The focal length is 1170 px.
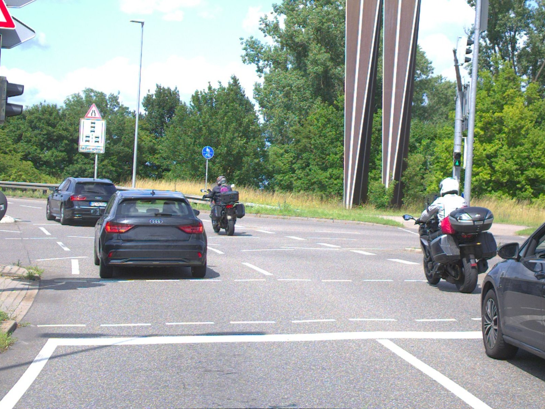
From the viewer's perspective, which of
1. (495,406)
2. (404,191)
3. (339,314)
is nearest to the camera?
(495,406)

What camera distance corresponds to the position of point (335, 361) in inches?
408

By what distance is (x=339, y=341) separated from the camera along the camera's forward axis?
11656 millimetres

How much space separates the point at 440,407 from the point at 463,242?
325 inches

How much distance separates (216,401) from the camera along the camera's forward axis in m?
8.47

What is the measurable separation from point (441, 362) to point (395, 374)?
32.6 inches

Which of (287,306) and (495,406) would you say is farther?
(287,306)

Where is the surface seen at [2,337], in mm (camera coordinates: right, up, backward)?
(-2552, -1254, -11006)

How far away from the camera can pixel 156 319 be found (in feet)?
44.4

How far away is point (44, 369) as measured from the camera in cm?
981

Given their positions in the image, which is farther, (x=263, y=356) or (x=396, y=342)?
(x=396, y=342)

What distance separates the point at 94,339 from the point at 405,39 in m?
46.9

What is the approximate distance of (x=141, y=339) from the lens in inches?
466

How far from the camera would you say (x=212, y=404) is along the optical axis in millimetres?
8333

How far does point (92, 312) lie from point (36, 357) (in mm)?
3531

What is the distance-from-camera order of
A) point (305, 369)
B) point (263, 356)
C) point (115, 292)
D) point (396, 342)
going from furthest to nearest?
point (115, 292) → point (396, 342) → point (263, 356) → point (305, 369)

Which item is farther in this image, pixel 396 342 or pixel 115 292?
pixel 115 292

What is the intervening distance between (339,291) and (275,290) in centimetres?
92

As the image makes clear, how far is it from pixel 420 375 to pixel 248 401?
1.81m

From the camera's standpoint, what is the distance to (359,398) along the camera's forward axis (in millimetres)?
8569

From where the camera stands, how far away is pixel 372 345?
1134 centimetres

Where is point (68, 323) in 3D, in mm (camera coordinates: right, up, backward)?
(-2294, -1331, -13113)

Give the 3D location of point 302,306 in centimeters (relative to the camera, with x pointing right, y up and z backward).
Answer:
(39, -129, -1484)
